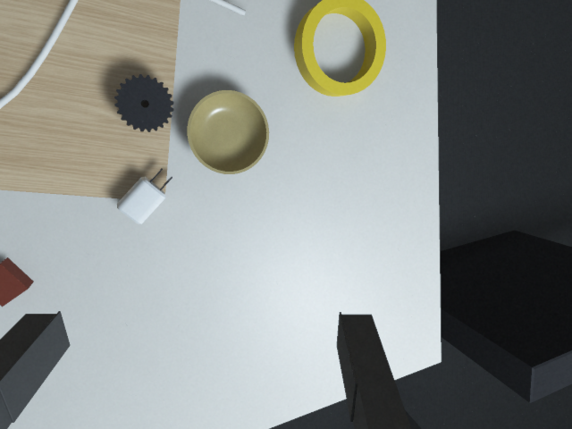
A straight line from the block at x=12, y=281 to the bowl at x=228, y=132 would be 0.255 m long.
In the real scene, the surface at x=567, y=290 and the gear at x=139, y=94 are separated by 1.454 m, point to point.
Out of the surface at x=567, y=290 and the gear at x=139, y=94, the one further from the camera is the surface at x=567, y=290.
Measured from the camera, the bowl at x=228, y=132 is 0.399 m away.
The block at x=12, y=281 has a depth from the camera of 0.351 m.
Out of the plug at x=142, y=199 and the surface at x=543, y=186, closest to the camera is the plug at x=142, y=199.
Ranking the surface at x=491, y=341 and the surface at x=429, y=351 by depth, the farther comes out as the surface at x=491, y=341.
